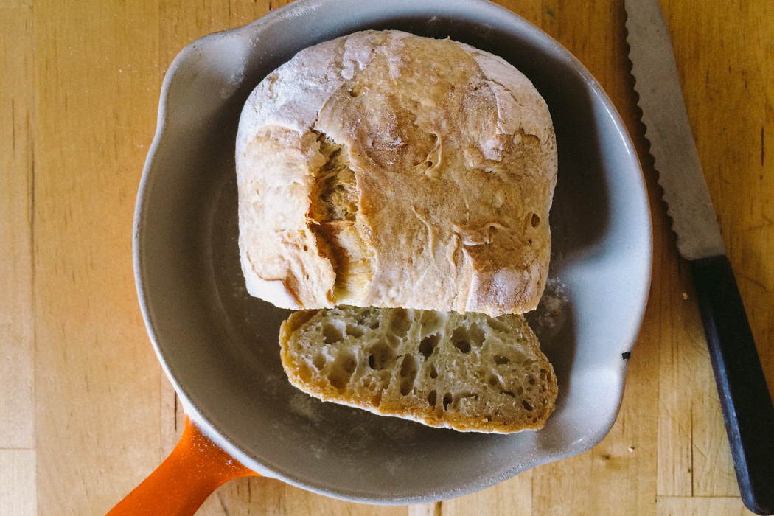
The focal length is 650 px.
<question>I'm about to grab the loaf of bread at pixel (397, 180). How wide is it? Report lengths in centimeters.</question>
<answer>14.1 centimeters</answer>
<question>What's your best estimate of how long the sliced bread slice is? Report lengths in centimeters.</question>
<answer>14.4 centimeters</answer>
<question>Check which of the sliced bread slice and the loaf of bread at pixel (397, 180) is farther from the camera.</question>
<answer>the sliced bread slice</answer>
